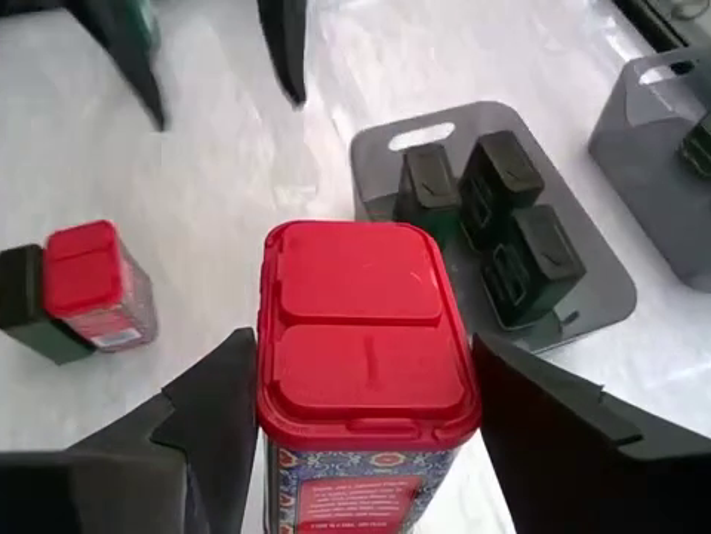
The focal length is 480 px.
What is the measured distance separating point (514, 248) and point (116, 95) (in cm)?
43.1

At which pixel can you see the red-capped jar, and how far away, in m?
[363,349], 0.097 m

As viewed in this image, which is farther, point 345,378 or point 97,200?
point 97,200

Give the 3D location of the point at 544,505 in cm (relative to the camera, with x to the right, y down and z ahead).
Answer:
(3.0, 3.8, 7.7)

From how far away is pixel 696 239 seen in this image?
15.26 inches

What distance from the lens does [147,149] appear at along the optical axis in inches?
18.12

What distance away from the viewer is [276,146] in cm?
46.7

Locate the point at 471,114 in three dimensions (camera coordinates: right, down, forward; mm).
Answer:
(90, -119, 383)

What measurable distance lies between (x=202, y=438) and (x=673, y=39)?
66.6 cm

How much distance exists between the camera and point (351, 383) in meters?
0.09

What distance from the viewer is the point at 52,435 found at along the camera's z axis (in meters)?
0.33

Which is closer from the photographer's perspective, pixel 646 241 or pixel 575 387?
pixel 575 387

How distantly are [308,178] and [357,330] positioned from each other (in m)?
0.37

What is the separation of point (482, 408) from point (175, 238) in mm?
371

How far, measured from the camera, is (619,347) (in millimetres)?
385

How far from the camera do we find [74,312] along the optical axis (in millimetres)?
291

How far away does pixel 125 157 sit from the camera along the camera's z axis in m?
0.45

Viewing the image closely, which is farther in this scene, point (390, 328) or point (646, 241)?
point (646, 241)
